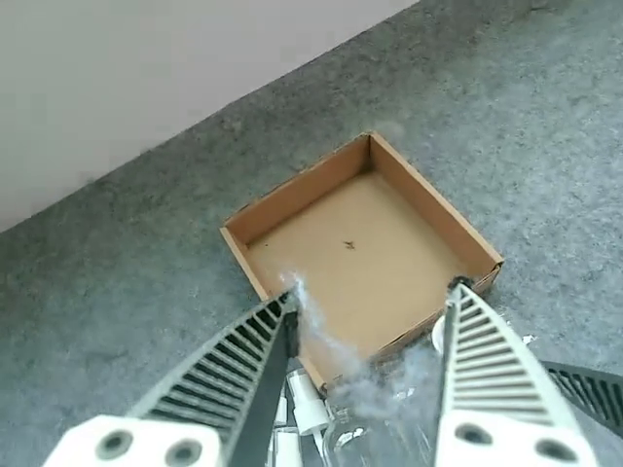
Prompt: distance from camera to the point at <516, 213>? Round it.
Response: 14 inches.

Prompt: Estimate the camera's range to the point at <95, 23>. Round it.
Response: 14 inches.

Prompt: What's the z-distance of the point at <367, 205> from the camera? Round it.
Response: 15 inches.

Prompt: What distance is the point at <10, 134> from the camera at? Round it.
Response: 15 inches.

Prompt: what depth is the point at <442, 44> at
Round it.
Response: 18 inches.

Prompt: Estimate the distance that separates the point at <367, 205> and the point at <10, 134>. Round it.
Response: 12 inches.

